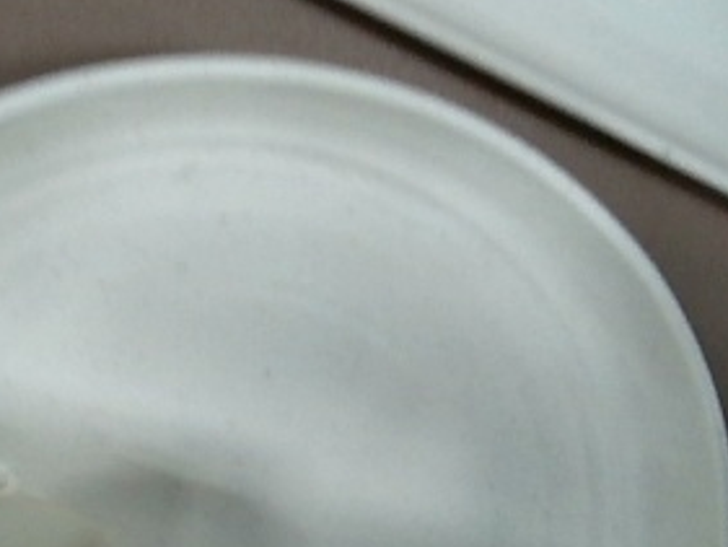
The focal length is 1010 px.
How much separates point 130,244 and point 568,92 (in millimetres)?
84

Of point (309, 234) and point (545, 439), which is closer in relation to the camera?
point (309, 234)

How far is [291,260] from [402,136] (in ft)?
0.10

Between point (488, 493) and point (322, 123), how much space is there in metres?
0.08

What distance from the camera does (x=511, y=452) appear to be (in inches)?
7.97

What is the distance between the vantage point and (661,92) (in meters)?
0.20

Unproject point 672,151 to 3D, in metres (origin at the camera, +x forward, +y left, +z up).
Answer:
(0.196, -0.056, 0.022)

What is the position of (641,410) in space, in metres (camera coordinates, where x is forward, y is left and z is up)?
(0.199, -0.052, -0.027)

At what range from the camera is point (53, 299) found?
0.17 meters

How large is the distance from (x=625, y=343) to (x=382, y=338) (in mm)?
45

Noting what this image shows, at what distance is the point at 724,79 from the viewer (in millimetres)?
202

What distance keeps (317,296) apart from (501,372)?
0.129ft

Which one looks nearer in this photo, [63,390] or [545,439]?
[63,390]

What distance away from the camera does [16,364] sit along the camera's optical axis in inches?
6.91

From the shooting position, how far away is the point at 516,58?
187mm

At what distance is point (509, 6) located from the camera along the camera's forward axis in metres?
0.19

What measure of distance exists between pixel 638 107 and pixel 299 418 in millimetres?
86

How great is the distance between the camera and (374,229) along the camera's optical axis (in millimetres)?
184

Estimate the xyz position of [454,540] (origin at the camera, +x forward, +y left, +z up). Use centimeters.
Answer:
(20.5, -1.8, -5.4)

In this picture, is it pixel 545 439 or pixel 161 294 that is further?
pixel 545 439

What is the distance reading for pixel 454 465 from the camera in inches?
7.92
